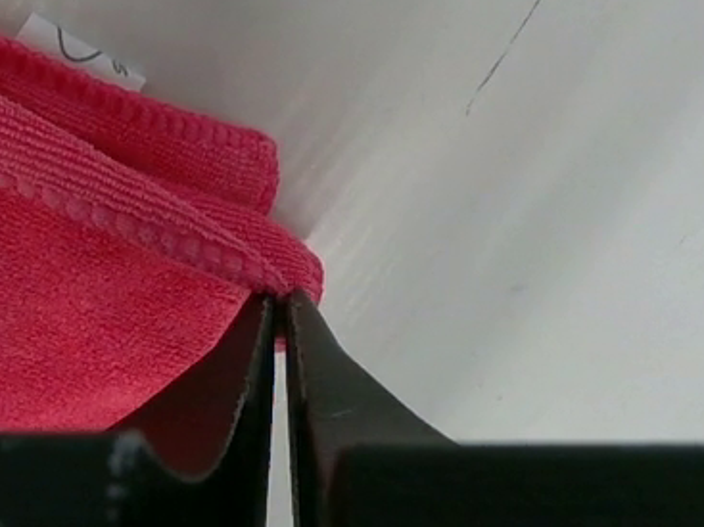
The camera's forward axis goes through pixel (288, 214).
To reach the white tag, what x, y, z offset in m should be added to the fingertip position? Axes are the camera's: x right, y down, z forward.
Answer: -0.045, -0.049, -0.007
